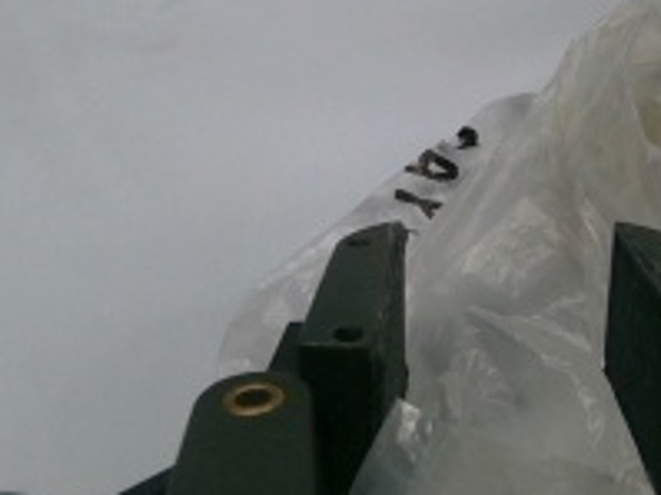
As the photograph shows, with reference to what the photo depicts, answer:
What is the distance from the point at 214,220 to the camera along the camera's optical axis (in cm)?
17.8

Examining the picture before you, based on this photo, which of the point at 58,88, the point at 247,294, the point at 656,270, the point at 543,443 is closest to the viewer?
the point at 656,270

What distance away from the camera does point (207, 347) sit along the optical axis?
15.4 centimetres

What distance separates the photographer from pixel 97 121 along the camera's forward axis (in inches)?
8.11

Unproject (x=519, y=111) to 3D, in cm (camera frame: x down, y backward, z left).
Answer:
(-3.7, -18.9, -5.1)

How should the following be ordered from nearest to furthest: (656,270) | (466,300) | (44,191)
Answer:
(656,270) → (466,300) → (44,191)

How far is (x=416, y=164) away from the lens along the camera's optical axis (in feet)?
0.597

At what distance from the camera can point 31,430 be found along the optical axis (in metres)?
0.145

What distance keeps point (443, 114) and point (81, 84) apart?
103 mm

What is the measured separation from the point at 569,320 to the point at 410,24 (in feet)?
0.424

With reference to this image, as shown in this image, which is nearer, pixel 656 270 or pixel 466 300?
pixel 656 270

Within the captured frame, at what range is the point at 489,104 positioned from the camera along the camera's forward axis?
0.196m

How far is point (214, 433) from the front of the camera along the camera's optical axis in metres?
0.066

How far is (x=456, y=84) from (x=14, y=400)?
0.137 meters

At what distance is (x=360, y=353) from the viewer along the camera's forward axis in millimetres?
76

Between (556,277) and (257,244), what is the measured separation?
0.228 ft

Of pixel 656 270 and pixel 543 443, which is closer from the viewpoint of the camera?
pixel 656 270

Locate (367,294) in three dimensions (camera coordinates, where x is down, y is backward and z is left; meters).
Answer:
(0.006, -0.086, -0.005)

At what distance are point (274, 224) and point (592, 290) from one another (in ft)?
0.252

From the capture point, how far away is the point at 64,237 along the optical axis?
0.586ft

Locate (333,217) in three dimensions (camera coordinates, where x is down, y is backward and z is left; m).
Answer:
(-0.007, -0.177, -0.001)

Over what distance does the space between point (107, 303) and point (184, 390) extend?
0.097 feet

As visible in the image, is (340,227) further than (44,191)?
No
